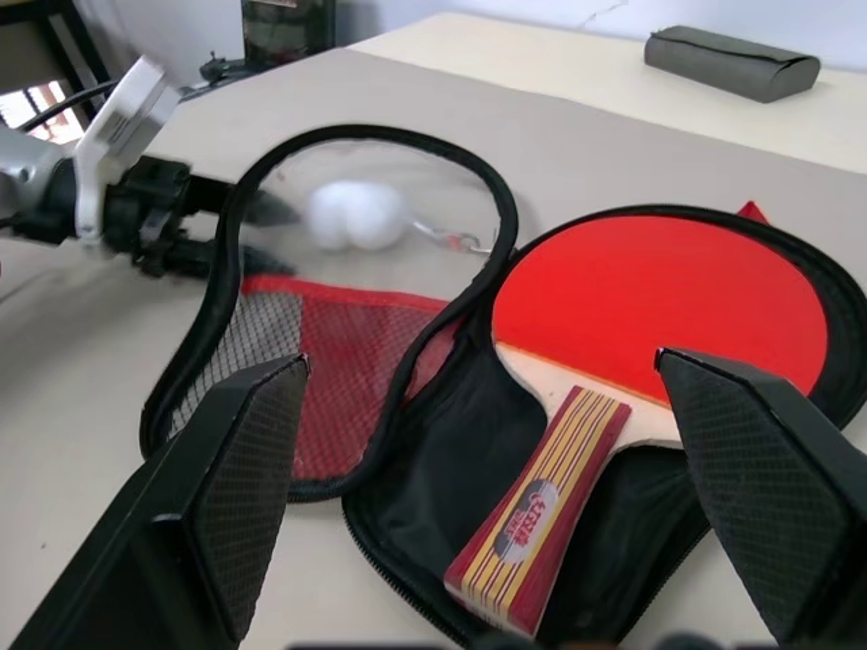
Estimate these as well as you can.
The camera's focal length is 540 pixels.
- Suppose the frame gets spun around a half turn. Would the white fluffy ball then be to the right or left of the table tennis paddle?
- Right.
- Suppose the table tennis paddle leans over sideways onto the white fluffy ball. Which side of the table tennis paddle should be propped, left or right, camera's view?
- Left.
